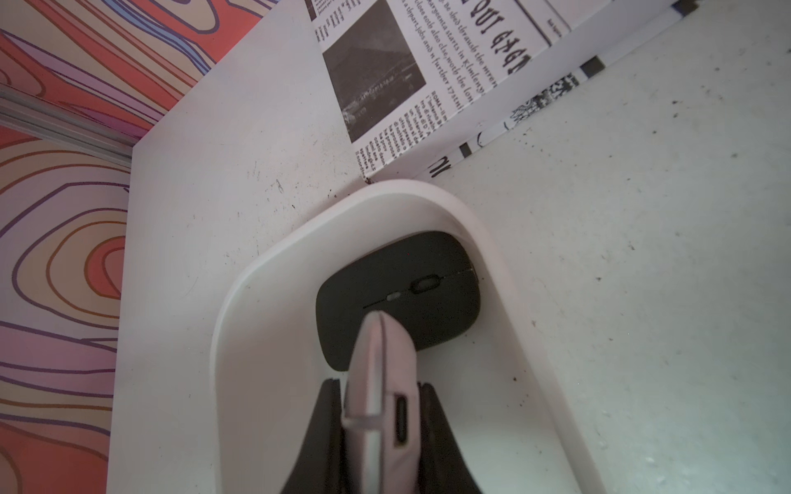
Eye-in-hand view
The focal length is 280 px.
Input: In a depth visualization where nearer surfaces are drawn brighter, which would appear darker, the white mouse near (380, 419) or the black mouse near (415, 280)? Format: JSON
Output: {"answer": "the black mouse"}
Input: Suppose one were moved onto the camera's line of sight to the other, both keeping their distances. Which of the black mouse near (415, 280) or the white mouse near (380, 419) would be blocked? Format: JSON
Output: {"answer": "the black mouse"}
Input: Suppose the picture is drawn on a screen starting at its bottom row. Which shows up first, the black mouse near (415, 280) or the white mouse near (380, 419)? Format: JSON
Output: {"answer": "the white mouse"}
